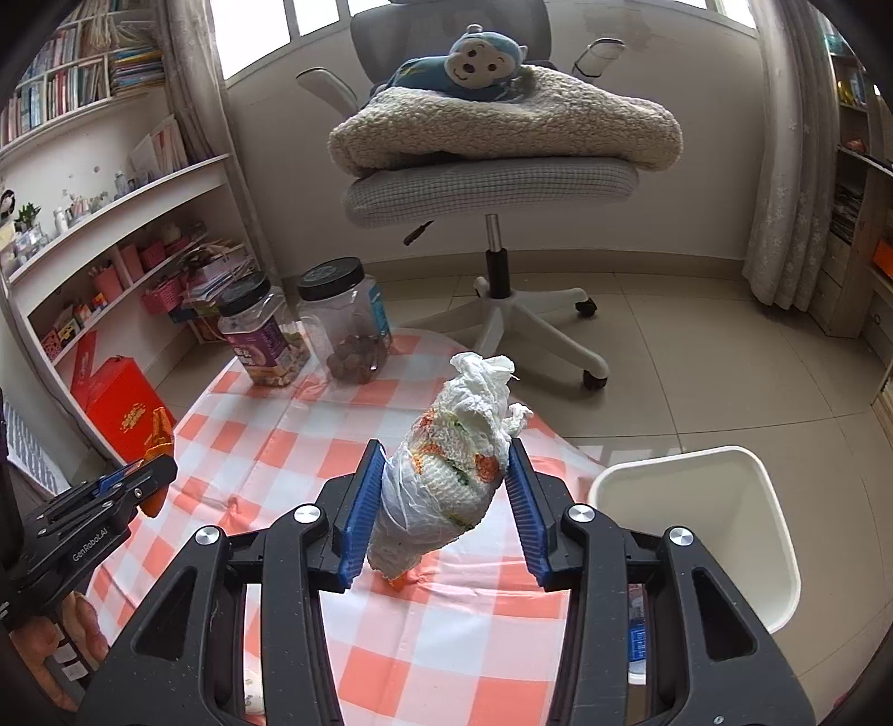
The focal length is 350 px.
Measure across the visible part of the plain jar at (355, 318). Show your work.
Physical size ≈ 11.3 cm
Edge pixels: (308, 336), (383, 308)
Size in the image = √((383 − 308)² + (336 − 308)²) = 80 px
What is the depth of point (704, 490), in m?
0.302
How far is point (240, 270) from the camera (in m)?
1.191
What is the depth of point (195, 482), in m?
0.374
